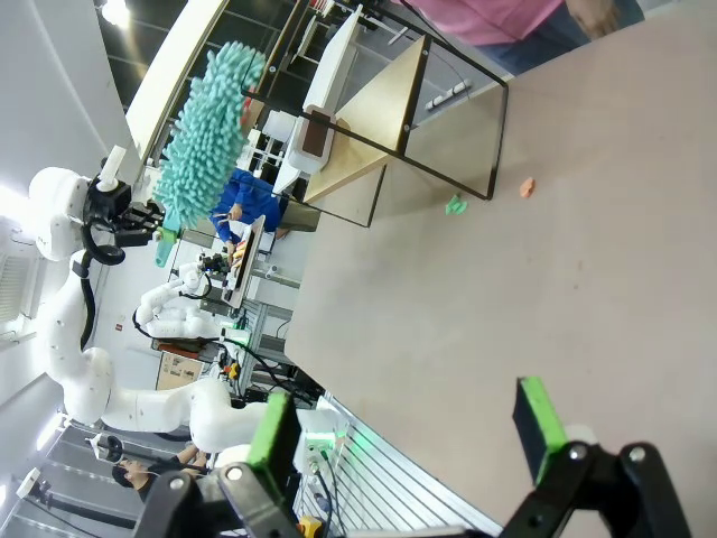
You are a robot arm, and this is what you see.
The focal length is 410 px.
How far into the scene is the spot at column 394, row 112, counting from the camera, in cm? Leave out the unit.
51.0
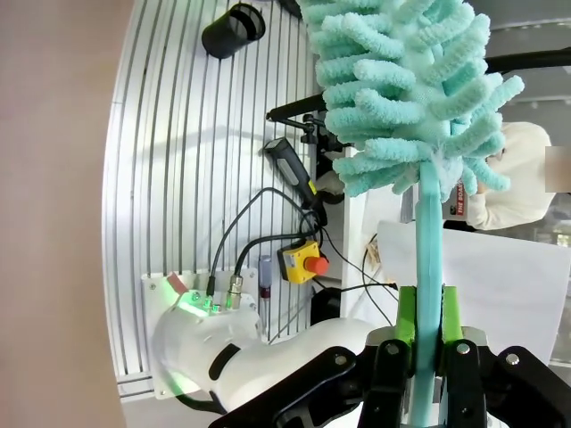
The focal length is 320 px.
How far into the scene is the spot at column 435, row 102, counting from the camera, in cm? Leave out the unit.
11.6
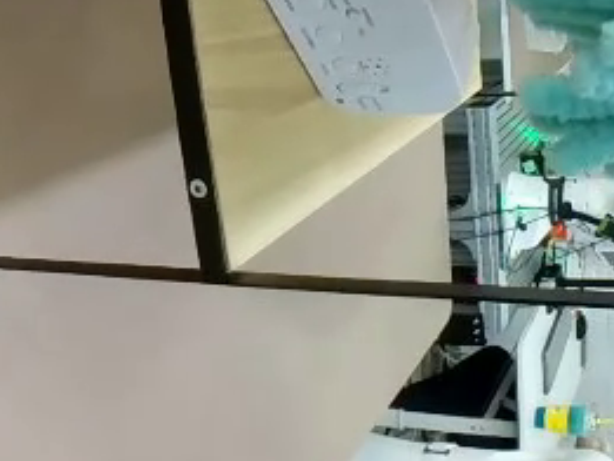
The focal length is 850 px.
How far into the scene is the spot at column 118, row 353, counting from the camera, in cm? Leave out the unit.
59.5
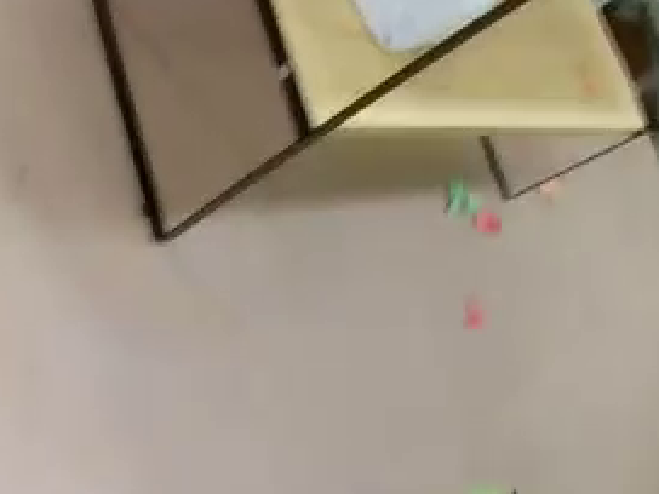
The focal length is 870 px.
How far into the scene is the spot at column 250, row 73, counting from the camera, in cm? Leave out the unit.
75.7
